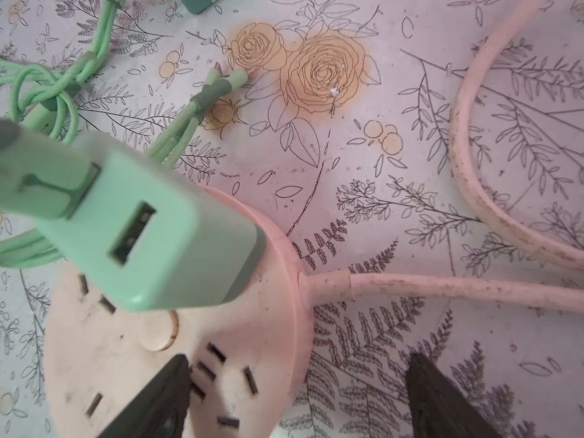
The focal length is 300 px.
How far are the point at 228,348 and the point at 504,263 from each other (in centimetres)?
10.2

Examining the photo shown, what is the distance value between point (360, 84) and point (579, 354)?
0.125 metres

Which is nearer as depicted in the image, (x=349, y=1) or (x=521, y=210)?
(x=521, y=210)

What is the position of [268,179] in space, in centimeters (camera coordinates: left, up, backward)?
(1.1, 1.8, -13.9)

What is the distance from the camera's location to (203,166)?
14.8 cm

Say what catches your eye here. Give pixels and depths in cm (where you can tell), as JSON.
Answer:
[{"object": "square mint-green plug", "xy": [157, 240]}, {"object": "table", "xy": [523, 176], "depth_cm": 11.2}, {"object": "pink socket", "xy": [102, 359], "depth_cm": 10.5}, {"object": "green cable", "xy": [19, 176]}]

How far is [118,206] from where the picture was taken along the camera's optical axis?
68mm

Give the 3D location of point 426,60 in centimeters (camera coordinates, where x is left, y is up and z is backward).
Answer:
(-6.1, 6.7, -12.9)

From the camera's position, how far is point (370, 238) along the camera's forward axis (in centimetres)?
12.3

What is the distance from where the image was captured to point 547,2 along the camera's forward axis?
119mm

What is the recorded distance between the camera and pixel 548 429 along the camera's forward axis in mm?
99

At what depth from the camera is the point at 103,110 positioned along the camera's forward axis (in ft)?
0.562

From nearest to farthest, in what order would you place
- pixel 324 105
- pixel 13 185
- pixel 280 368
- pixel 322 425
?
pixel 13 185
pixel 280 368
pixel 322 425
pixel 324 105

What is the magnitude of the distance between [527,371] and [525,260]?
0.117 feet

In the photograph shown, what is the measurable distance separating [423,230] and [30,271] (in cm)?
20.0

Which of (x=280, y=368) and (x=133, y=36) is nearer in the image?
(x=280, y=368)

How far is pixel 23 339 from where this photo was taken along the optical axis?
0.519 feet

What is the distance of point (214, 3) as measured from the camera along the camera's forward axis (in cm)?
16.4
